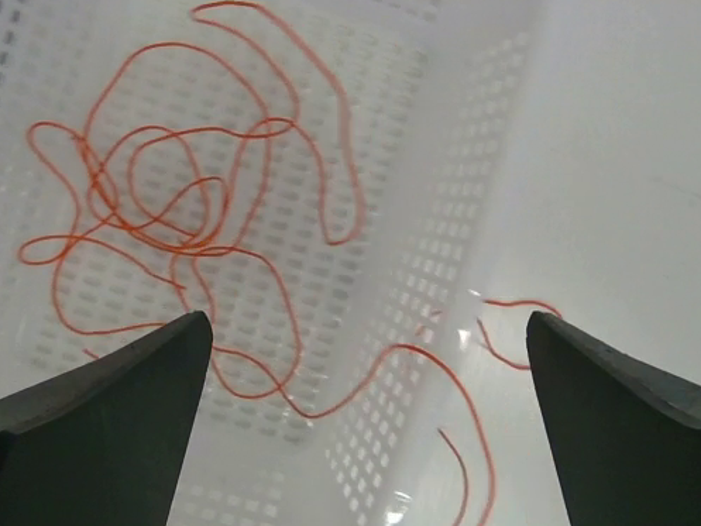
### the depth at the surface at (316, 459)?
[1] 7.9 cm [2] 35.1 cm [3] 16.7 cm
2

### Can you tell if the surface at (267, 389) is more than 80 cm away from the camera?
[1] No [2] Yes
1

### The surface at (477, 54) vs the surface at (676, 367): is the first one farther from the camera?
[1] No [2] Yes
1

